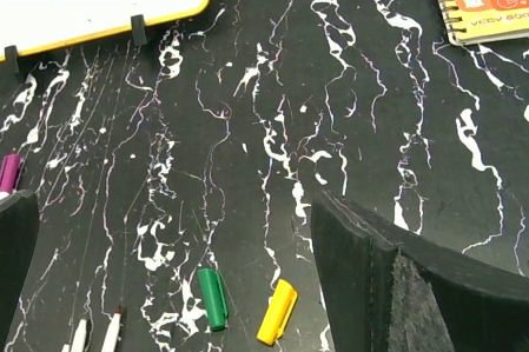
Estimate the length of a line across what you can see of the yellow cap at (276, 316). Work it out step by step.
Real size: about 4.0 cm
Endpoints: (266, 342), (290, 285)
Size in the image = sqrt((290 - 266)^2 + (342 - 285)^2) = 62 px
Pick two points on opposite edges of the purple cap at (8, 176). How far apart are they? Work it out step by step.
Real size: about 3.8 cm
Endpoints: (6, 191), (13, 153)
Size in the image = sqrt((13 - 6)^2 + (191 - 153)^2) = 39 px
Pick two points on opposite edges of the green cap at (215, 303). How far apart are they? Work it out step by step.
Real size: about 4.1 cm
Endpoints: (208, 268), (221, 328)
Size in the image = sqrt((221 - 208)^2 + (328 - 268)^2) = 61 px
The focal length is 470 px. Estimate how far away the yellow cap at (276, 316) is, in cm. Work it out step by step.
Depth = focal length * real size / size in the image = 470 * 4.0 / 62 = 30.3 cm
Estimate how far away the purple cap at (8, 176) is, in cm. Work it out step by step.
Depth = focal length * real size / size in the image = 470 * 3.8 / 39 = 45.8 cm
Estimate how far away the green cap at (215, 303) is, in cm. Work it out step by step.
Depth = focal length * real size / size in the image = 470 * 4.1 / 61 = 31.6 cm
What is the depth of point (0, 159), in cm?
46.5
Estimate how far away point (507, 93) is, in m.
0.344
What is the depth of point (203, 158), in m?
0.394
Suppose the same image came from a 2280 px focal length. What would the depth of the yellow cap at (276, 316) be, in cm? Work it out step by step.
Depth = focal length * real size / size in the image = 2280 * 4.0 / 62 = 147.1 cm
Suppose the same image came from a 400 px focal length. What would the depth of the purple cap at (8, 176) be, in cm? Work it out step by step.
Depth = focal length * real size / size in the image = 400 * 3.8 / 39 = 39.0 cm
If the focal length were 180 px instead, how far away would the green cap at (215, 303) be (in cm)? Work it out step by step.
Depth = focal length * real size / size in the image = 180 * 4.1 / 61 = 12.1 cm
